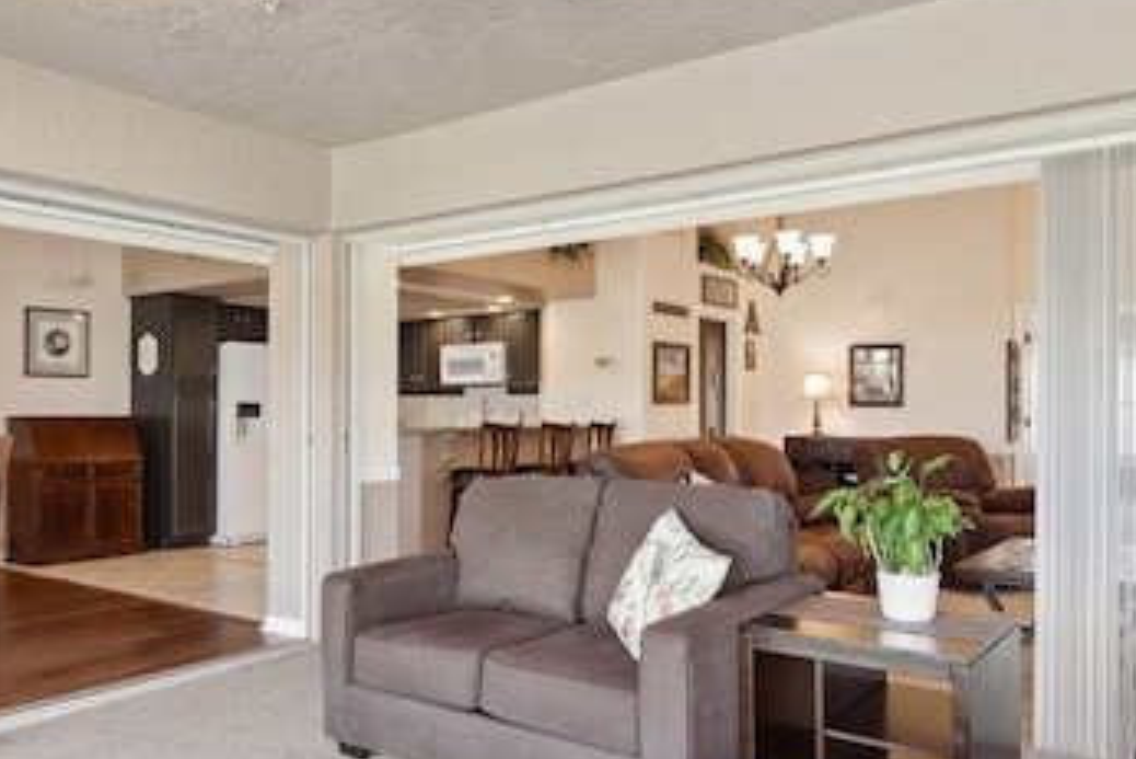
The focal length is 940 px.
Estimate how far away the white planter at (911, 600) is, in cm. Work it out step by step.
Edge pixels: (876, 597), (939, 597)
True size ≈ 17.4 cm
Size in pixels = 939 - 876 = 63 px
Distance = focal length * true size / size in pixels = 940 * 17.4 / 63 = 259.6 cm
